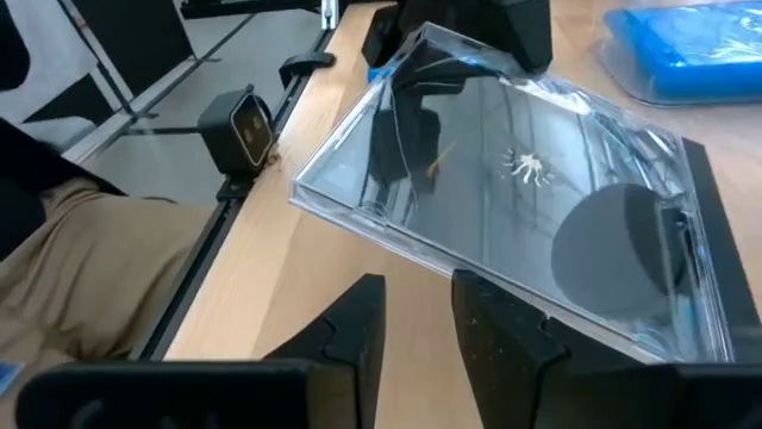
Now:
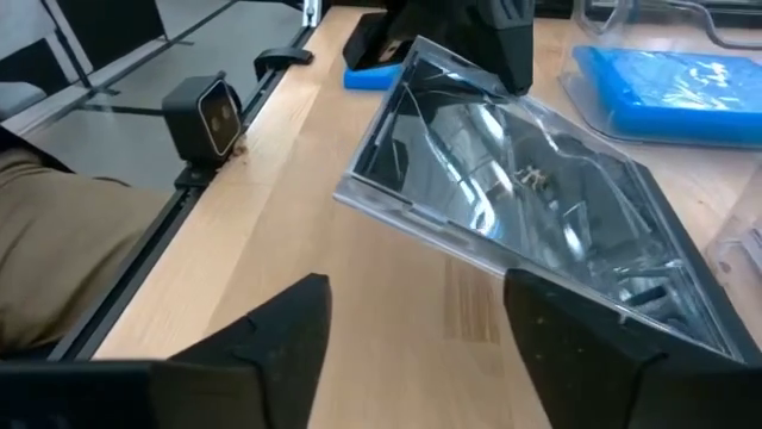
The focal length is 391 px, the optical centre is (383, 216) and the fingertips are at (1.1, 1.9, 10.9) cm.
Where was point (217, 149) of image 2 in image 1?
[252, 159]
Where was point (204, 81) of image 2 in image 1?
[234, 96]
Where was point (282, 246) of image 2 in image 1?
[323, 247]
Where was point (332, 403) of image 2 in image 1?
[386, 401]
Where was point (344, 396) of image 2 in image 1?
[397, 393]
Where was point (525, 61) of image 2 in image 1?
[541, 36]
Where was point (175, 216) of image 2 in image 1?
[220, 227]
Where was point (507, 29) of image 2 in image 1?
[517, 4]
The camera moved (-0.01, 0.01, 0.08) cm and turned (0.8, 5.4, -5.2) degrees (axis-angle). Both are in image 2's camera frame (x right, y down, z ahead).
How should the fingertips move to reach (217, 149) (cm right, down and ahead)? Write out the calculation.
Match in image 1: (252, 159)
Lens distortion: small
Corrected for the turn = (252, 159) rotated by (-0.8, -5.4, 5.2) degrees = (216, 149)
Shift in x = 216 - 217 = -1 px, too small to triangulate
Depth by eye ≈ 26.9 cm
Right of the camera = (x - centre x) · depth / focal length = (217 - 383) · 26.9 / 391 = -11.4 cm
Down from the camera = (y - centre y) · depth / focal length = (149 - 216) · 26.9 / 391 = -4.6 cm
From the fingertips = (right, down, depth) - fingertips = (-11.4, -4.6, 26.9) - (1.1, 1.9, 10.9) = (-12.5, -6.5, 16.0) cm
Would closing now pinch that exact spot? no
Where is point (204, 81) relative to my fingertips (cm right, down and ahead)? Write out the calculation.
Match in image 1: (234, 96)
Lens distortion: small
Corrected for the turn = (234, 96) rotated by (-0.8, -5.4, 5.2) degrees = (203, 82)
Shift in x = 203 - 204 = -1 px, too small to triangulate
Depth by eye ≈ 27.1 cm
Right of the camera = (x - centre x) · depth / focal length = (204 - 383) · 27.1 / 391 = -12.4 cm
Down from the camera = (y - centre y) · depth / focal length = (81 - 216) · 27.1 / 391 = -9.4 cm
From the fingertips = (right, down, depth) - fingertips = (-12.4, -9.4, 27.1) - (1.1, 1.9, 10.9) = (-13.5, -11.3, 16.2) cm
Would closing now pinch that exact spot? no
